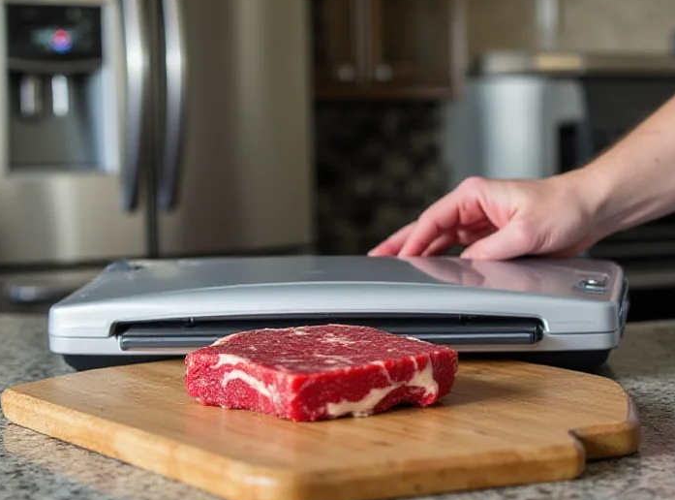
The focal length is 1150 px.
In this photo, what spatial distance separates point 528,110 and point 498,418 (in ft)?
8.13

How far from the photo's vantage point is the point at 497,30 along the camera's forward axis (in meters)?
3.78

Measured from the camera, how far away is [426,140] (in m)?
3.77

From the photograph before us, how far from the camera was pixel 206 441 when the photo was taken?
66 centimetres

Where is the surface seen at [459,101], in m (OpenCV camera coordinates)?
(0.39, -0.47, 3.66)

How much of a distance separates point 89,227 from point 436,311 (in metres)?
1.93

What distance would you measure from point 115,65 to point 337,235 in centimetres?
113

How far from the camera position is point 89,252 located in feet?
8.96

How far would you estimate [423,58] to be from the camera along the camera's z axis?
137 inches

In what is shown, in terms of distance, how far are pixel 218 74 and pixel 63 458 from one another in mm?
2199

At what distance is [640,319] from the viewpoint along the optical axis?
289cm

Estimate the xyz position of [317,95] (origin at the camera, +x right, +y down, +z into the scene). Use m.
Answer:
(-0.06, -0.45, 3.32)

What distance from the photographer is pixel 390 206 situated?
12.2 ft

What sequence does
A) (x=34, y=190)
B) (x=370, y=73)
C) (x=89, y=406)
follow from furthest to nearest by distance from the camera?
(x=370, y=73) → (x=34, y=190) → (x=89, y=406)

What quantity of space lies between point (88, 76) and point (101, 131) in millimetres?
142

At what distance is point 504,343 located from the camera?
0.92 m

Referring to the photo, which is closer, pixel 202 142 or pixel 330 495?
pixel 330 495

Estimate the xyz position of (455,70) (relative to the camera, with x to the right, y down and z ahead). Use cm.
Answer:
(36, -55, 350)

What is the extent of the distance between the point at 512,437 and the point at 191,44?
2266 mm

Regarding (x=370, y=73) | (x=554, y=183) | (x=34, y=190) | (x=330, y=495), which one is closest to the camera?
(x=330, y=495)

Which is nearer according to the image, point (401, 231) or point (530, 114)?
point (401, 231)

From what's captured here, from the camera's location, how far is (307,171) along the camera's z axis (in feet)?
9.93

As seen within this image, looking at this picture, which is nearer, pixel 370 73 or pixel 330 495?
pixel 330 495
